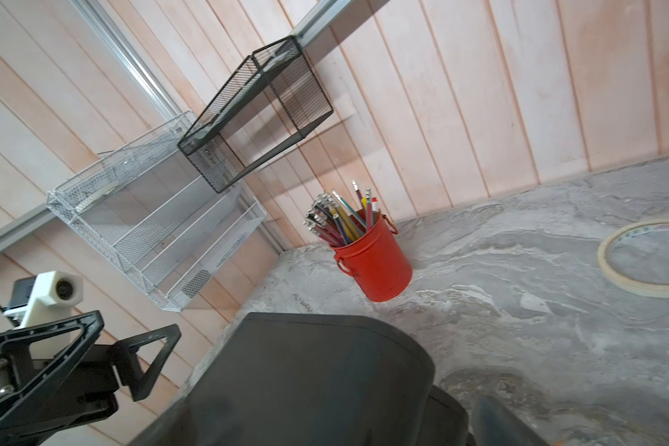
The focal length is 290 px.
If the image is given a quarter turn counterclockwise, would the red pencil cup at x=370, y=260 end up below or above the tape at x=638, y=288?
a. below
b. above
a
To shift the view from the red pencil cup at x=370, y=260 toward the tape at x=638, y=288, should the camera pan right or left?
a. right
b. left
a
